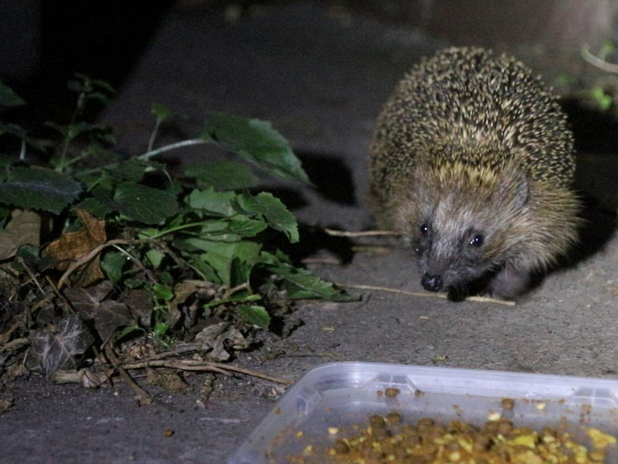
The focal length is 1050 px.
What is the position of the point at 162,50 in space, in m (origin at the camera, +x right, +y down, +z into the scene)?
(-1.02, -1.27, 7.29)

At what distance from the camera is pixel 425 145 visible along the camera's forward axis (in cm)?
423

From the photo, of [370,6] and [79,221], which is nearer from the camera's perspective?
[79,221]

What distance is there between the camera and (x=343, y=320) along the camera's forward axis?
3541mm

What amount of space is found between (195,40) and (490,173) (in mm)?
4177

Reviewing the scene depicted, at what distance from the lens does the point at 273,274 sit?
3.71m

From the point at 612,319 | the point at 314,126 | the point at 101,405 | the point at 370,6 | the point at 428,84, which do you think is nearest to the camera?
the point at 101,405

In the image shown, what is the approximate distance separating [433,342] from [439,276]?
373mm

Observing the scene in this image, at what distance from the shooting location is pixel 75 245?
3.38 m

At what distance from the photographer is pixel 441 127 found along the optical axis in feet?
13.9

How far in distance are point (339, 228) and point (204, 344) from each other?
4.30 ft

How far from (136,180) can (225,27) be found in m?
4.68

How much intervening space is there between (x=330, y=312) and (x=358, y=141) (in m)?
2.04

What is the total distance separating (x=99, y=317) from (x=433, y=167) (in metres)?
1.50

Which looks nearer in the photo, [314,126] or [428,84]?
[428,84]

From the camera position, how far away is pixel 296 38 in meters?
7.72

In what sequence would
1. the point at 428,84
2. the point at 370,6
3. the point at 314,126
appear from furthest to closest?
the point at 370,6 → the point at 314,126 → the point at 428,84

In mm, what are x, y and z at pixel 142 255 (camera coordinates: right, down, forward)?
(-556, 79, 3473)

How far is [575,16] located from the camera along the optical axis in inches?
262

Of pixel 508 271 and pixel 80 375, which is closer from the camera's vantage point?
pixel 80 375

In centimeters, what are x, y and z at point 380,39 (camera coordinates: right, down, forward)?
(51, -139, 761)

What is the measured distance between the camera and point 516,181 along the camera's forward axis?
394cm

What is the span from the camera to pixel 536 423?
2814 mm
